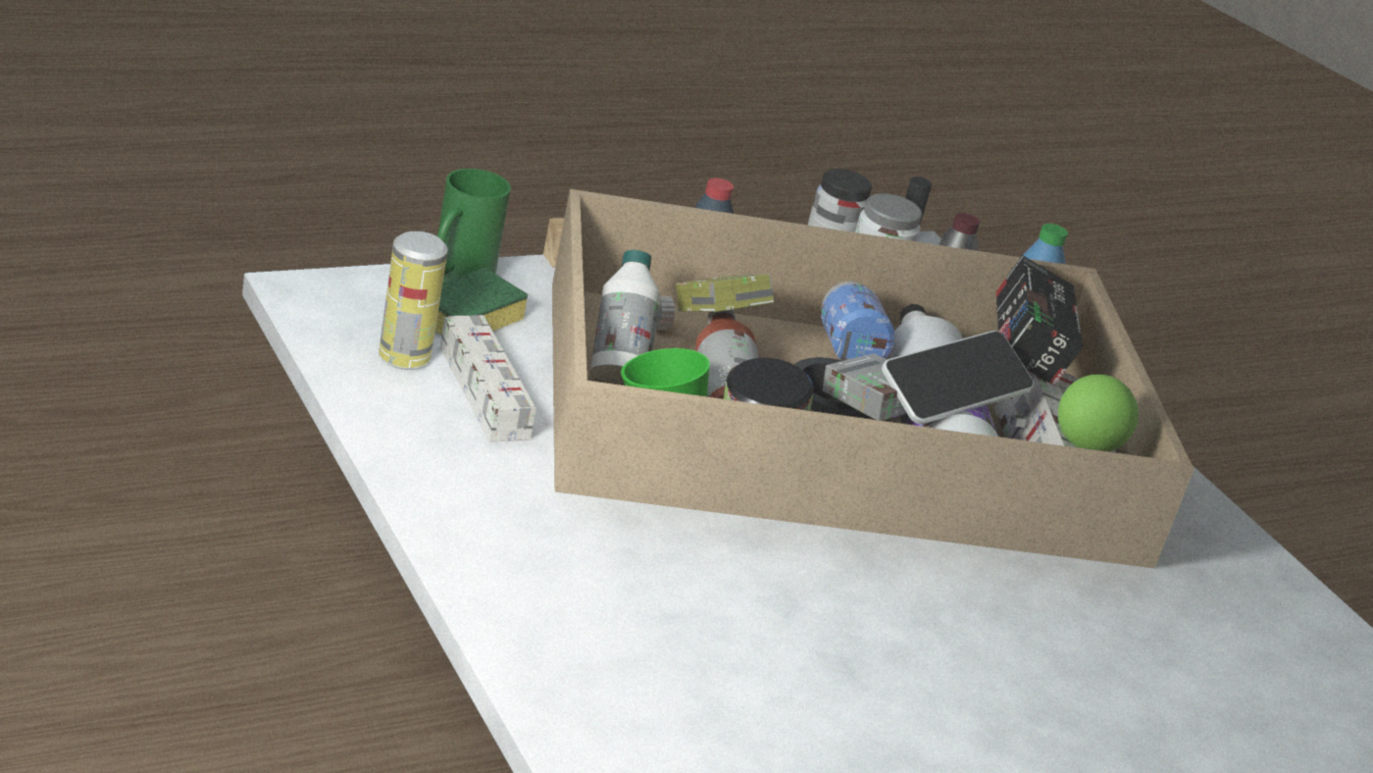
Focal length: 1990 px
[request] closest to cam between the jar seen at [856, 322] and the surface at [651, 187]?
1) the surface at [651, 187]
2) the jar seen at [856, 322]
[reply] 2
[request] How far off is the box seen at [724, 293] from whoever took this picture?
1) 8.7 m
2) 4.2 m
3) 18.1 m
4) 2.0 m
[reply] 4
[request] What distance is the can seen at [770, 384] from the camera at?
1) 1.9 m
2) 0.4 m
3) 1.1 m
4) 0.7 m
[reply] 1
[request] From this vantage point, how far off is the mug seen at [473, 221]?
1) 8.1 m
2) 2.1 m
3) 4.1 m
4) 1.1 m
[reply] 2
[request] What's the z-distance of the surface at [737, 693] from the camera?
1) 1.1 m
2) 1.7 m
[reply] 2
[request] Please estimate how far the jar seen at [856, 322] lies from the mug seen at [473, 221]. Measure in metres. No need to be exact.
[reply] 0.4 m
